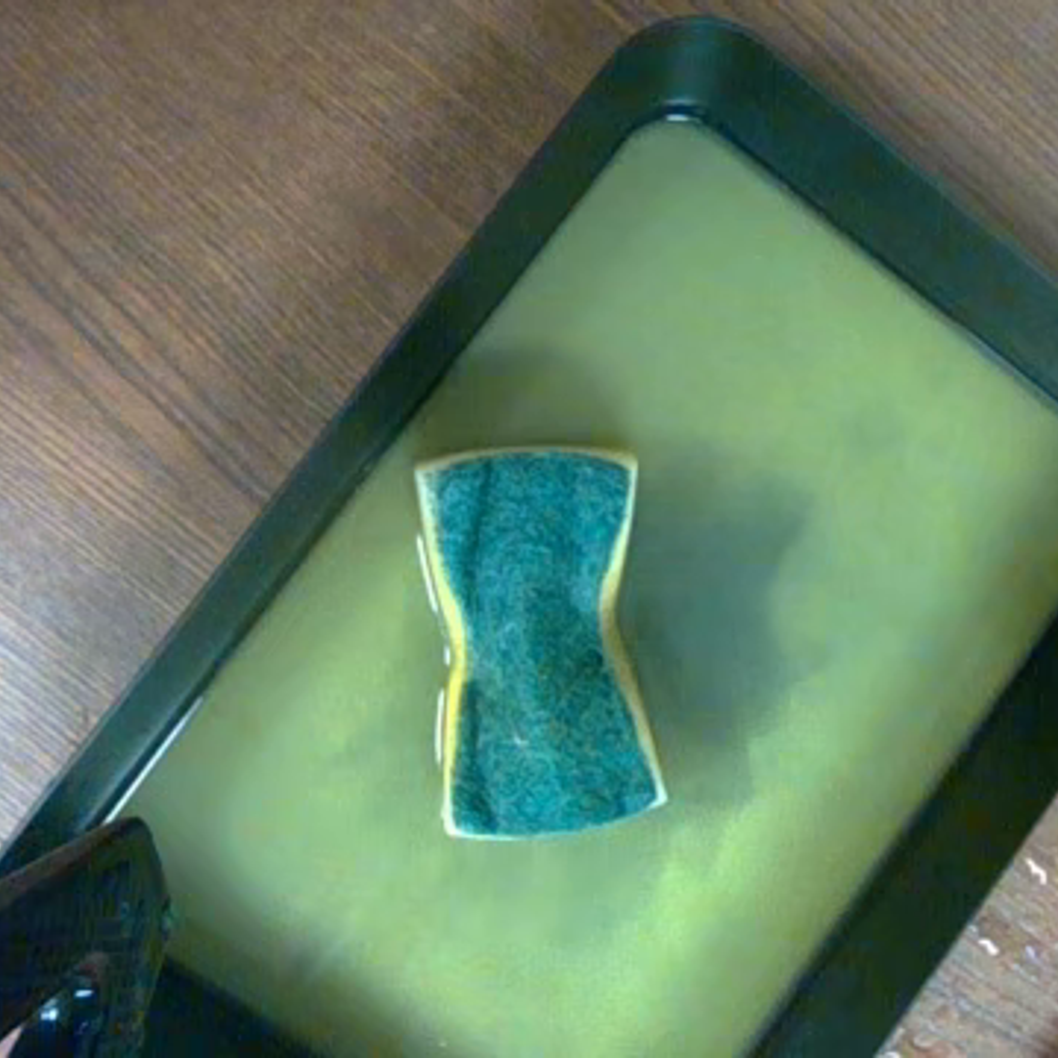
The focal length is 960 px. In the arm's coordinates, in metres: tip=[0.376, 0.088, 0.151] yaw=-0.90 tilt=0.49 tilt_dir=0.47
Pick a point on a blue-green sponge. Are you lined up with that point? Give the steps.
Blue-green sponge: at (551, 753)
Spot straight below the gripper: (577, 689)
Offset right in the image ≈ -0.006 m
Offset up in the image ≈ -0.014 m
Image right, in the arm's axes = (cos(yaw), sin(yaw)) = (cos(-0.90), sin(-0.90)) = (0.622, -0.783)
Image up, in the arm's axes = (-sin(yaw), cos(yaw)) = (0.783, 0.622)
Move = offset right × image right + offset up × image up = -0.006 × (0.622, -0.783) + (-0.014) × (0.783, 0.622) = (-0.015, -0.004) m
Target = tip + move = (0.376, 0.088) + (-0.015, -0.004) = (0.361, 0.084) m
Distance to move = √((-0.015)² + (-0.004)²) = 0.016 m
Lined up (within 0.02 m)? 0.016 < 0.02, so yes
